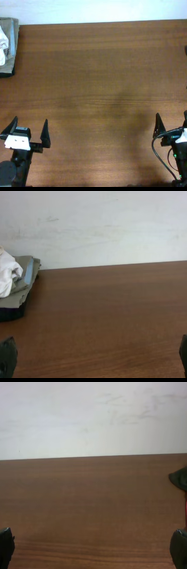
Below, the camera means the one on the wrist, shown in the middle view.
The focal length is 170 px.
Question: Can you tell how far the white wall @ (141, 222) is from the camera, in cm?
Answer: 57.8

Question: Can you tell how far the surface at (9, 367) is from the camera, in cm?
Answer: 8.9

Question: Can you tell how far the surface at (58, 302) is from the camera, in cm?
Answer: 43.7

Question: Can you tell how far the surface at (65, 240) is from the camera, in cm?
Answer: 57.6

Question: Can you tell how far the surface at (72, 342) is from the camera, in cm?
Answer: 32.0

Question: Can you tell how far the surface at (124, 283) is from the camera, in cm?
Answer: 51.7

